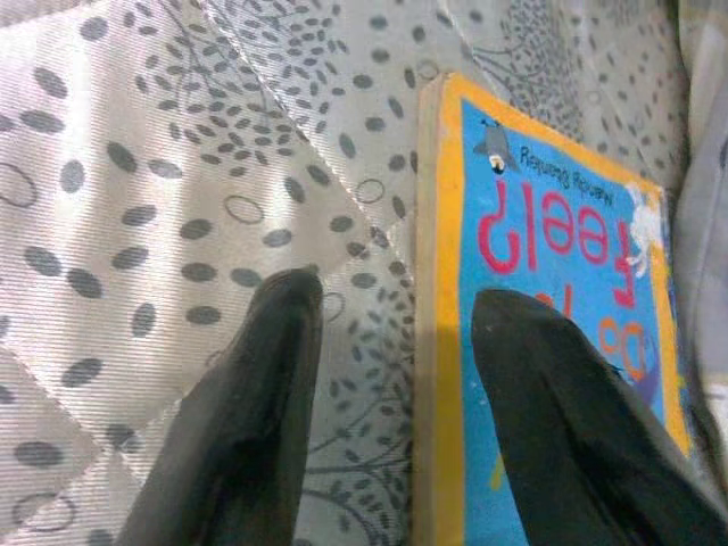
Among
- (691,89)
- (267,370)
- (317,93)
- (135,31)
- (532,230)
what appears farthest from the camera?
(691,89)

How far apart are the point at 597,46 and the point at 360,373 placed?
227 mm

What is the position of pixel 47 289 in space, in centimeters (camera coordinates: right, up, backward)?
(-7.4, -0.4, -10.7)

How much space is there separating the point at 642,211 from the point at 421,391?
0.549ft

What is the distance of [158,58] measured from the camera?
13.1 cm

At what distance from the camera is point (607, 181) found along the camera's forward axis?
0.225 metres

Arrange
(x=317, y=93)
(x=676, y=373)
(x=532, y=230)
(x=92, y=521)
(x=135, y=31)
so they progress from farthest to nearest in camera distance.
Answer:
(x=676, y=373) > (x=532, y=230) > (x=317, y=93) > (x=135, y=31) > (x=92, y=521)

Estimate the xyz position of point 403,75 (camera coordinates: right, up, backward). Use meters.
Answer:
(0.013, 0.073, -0.173)

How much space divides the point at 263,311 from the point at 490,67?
164 millimetres

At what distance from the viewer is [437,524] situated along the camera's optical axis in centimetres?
13.8

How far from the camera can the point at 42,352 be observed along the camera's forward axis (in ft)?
0.344

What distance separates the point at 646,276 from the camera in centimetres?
22.7

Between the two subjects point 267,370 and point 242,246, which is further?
point 242,246

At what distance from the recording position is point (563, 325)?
7.9 cm

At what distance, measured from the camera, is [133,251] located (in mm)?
118

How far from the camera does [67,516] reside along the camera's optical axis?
10.1cm

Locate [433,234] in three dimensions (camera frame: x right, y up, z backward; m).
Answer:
(0.023, 0.013, -0.161)

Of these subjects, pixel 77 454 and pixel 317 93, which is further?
pixel 317 93

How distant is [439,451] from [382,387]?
26mm

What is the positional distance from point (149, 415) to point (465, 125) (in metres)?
0.144

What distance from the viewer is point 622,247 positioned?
0.720 feet

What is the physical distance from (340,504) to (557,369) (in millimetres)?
87

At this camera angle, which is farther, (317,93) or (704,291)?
(704,291)
